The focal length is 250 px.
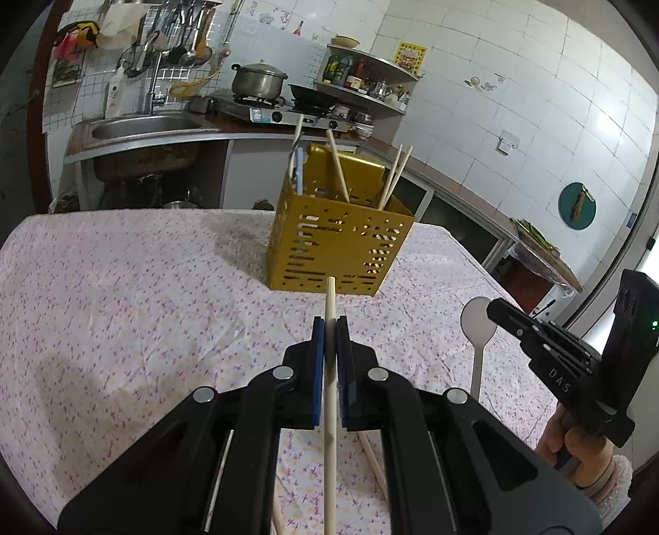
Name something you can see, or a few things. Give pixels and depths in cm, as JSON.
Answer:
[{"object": "gold caddy", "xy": [341, 246], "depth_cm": 28.9}, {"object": "wooden chopstick", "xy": [329, 370], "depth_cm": 11.3}, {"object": "floral worktop", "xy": [123, 288], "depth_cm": 21.7}, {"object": "metal spoon", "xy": [477, 329], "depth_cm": 19.3}]

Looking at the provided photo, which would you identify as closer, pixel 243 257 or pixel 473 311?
pixel 473 311

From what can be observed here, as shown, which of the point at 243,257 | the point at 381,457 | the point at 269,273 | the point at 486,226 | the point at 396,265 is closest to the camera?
the point at 381,457

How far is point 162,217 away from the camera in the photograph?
0.332 metres

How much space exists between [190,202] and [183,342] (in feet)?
3.746

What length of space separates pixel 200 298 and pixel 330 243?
0.157 metres

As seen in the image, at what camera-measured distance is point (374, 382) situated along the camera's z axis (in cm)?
7.3

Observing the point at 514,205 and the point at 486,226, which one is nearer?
the point at 486,226

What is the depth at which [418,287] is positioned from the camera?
410mm

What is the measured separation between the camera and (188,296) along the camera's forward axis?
0.815 feet

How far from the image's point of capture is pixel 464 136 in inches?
59.44

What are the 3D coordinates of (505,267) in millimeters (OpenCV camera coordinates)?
(1138, 35, 1365)

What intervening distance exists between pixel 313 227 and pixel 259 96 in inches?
40.73

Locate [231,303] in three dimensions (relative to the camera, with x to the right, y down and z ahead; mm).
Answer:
(-108, 45, 264)

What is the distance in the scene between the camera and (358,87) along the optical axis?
59.78 inches

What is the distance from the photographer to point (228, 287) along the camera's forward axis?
280mm

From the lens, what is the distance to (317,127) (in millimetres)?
1183

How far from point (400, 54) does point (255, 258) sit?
7.173 ft
